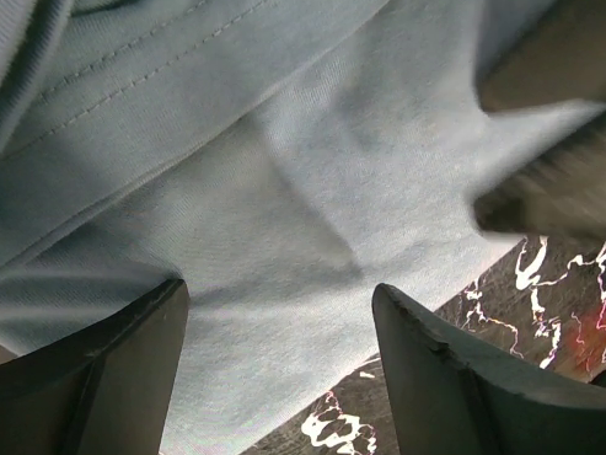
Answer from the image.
Is the distance from the camera to the point at (411, 421) greater than the distance to the point at (379, 447)? Return a boolean.
false

What depth does the camera see the point at (7, 327) at, in centimetres?
12.0cm

What's the camera's distance to the point at (91, 27), in centimetres?
8.6cm

Does the point at (64, 6) or the point at (263, 401) sit farther from the camera?
the point at (263, 401)

From the camera, how far is the point at (295, 226), in centimetres?
14.3cm

If you measured straight from the point at (91, 27) to the point at (379, 447) with a ruler, what would you get, in centimetres?
25.7cm

